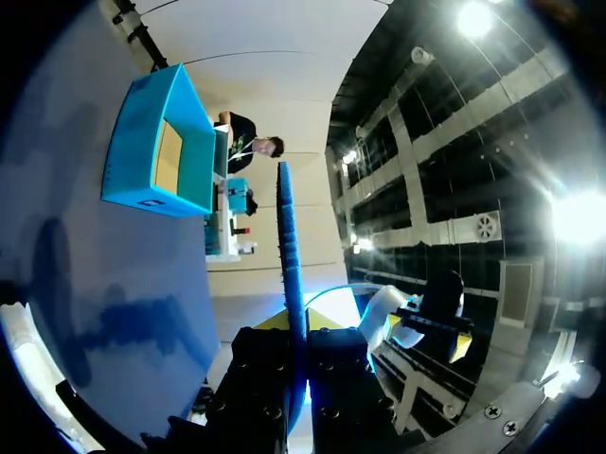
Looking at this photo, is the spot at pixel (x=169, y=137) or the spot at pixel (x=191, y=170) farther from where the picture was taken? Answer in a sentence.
The spot at pixel (x=191, y=170) is deeper.
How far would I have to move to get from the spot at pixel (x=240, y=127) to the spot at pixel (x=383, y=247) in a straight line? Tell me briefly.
About 4.47 m.
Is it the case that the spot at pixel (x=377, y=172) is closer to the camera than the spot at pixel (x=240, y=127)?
No
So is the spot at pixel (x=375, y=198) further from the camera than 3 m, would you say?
Yes
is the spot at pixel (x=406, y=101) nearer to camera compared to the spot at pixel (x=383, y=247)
Yes
